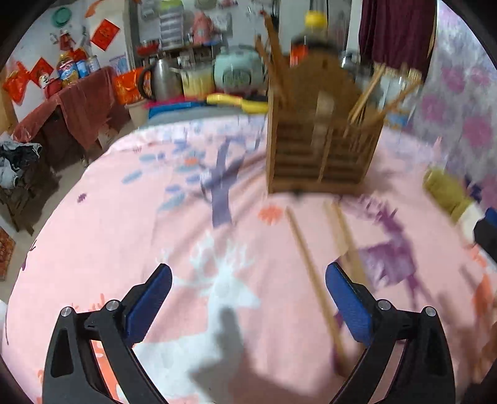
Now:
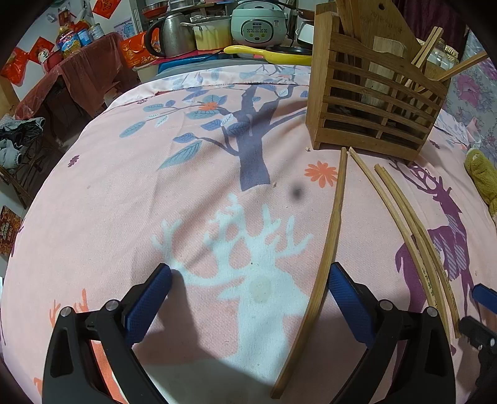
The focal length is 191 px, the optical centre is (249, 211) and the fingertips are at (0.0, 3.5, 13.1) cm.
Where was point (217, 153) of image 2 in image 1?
[196, 202]
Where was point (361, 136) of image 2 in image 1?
[305, 182]
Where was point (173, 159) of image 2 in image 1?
[166, 205]
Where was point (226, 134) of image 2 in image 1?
[203, 187]
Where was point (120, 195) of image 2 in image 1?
[127, 229]
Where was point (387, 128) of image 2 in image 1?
[327, 172]
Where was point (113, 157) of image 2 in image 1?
[118, 199]
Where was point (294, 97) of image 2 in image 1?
[258, 150]
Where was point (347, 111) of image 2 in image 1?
[292, 164]
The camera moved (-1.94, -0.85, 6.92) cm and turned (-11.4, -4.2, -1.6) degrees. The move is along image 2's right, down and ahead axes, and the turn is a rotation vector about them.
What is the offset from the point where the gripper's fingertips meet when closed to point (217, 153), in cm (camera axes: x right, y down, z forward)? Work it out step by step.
Match in image 1: (196, 202)
Lens distortion: small
Without the rotation = (196, 202) rotated by (11.4, 4.2, 1.6) degrees = (210, 162)
Parallax in y = 162 − 153 = 9 px, too small to triangulate
Depth ≈ 16.4 cm
Right of the camera ≈ -2.9 cm
Down from the camera ≈ -5.2 cm
Offset = (right, down, depth) − fingertips = (-2.9, -5.2, 16.4) − (0.0, 3.5, 13.1) = (-2.9, -8.7, 3.3) cm
Between the fingers? no
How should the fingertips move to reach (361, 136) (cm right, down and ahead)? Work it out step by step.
Match in image 1: (305, 182)
Lens distortion: too large to triangulate
Depth ≈ 15.6 cm
Right of the camera ≈ 11.2 cm
Down from the camera ≈ -7.5 cm
Offset = (right, down, depth) − fingertips = (11.2, -7.5, 15.6) − (0.0, 3.5, 13.1) = (11.2, -11.0, 2.5) cm
Between the fingers? no
